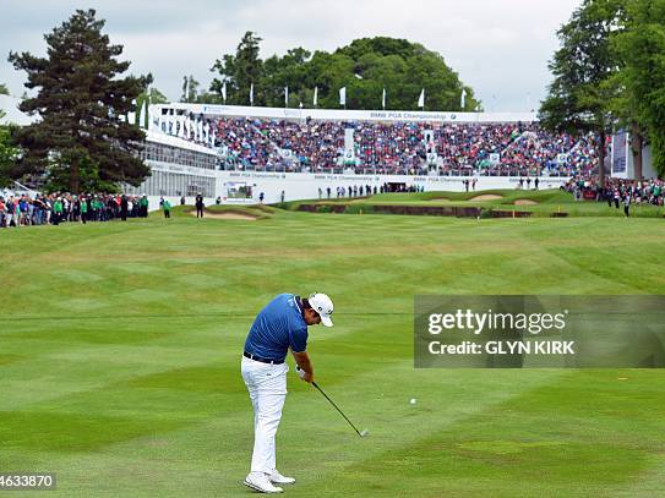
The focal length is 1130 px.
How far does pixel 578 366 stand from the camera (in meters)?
26.4

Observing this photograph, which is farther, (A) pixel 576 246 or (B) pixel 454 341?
(A) pixel 576 246

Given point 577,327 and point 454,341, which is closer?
point 454,341

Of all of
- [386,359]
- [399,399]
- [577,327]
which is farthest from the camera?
[577,327]

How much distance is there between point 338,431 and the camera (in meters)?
17.3

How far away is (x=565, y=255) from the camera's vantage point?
55424mm

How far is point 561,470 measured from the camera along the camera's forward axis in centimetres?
1456

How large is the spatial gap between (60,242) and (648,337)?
3337 cm

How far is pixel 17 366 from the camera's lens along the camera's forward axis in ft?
80.3

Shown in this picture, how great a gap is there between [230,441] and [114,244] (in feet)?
136

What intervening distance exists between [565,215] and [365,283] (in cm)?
3503

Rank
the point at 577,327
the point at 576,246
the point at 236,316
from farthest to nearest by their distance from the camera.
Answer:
1. the point at 576,246
2. the point at 236,316
3. the point at 577,327

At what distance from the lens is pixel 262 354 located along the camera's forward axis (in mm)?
13832

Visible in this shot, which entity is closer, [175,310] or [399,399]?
[399,399]

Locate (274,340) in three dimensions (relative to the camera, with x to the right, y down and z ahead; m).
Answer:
(-0.70, 1.12, 13.77)

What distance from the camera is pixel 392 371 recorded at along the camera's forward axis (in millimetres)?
24814

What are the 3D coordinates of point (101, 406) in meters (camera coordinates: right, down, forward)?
(-3.97, 2.71, 19.43)

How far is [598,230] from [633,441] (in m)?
47.9

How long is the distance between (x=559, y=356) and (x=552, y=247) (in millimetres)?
31359

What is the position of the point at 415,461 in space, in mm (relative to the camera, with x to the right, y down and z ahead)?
(1113, 2847, 15073)

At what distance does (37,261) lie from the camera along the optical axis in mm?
49979

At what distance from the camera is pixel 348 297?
149 feet

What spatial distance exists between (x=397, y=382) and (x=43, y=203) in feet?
159
